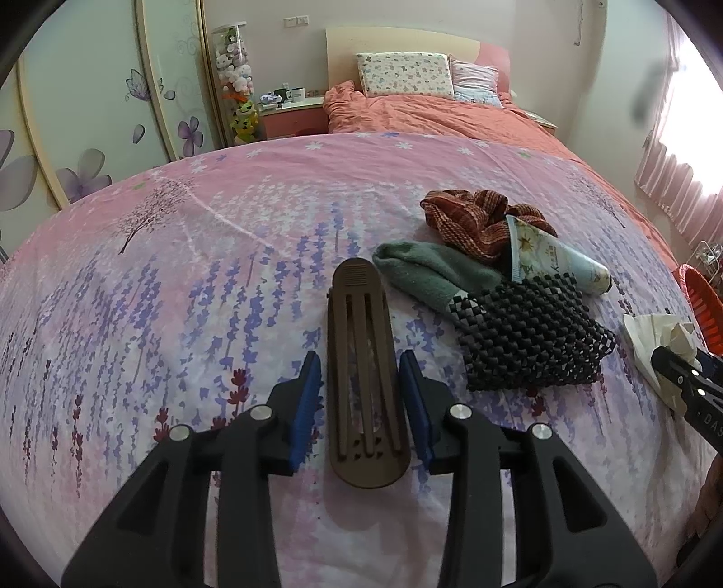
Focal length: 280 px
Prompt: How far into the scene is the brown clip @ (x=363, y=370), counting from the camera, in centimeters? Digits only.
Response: 10.9

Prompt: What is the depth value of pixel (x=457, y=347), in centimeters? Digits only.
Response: 13.4

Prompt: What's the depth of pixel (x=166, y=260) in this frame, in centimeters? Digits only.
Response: 17.7

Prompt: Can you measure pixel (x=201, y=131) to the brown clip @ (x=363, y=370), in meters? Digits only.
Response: 2.009

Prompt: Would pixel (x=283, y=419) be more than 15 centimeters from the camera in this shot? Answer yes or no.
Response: No

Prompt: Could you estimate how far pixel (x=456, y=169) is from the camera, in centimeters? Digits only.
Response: 25.6

